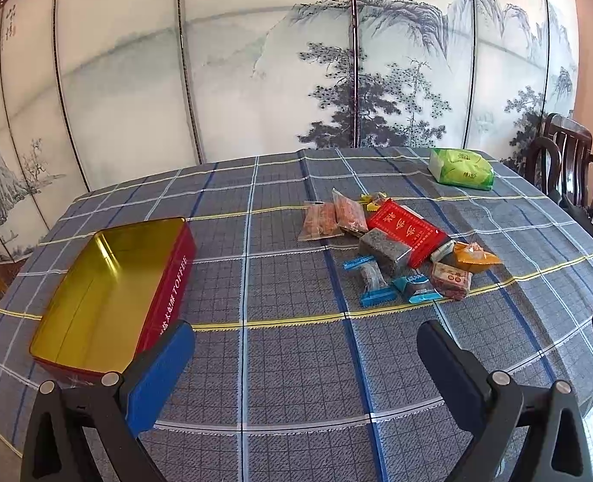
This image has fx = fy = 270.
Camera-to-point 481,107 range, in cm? From the look of it, point 481,107 is 76.4 cm from the camera.
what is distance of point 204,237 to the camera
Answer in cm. Point 204,237 appears at a camera distance of 38.7 cm.
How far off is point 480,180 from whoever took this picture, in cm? The estimated depth of point 480,180 from the camera is 45.1 cm.
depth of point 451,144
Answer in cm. The camera depth at point 451,144 is 85.5 cm.
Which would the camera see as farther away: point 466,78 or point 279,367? Measured from the camera, the farther of point 466,78 and point 279,367 is point 466,78.
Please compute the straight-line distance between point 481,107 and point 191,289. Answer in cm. The straight-line distance between point 481,107 and point 191,289 is 113.8 cm.
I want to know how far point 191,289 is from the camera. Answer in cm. Seen from the camera, point 191,289 lies at a depth of 30.4 cm.
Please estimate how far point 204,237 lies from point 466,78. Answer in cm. The distance from point 204,237 to point 466,78 is 101.4 cm.
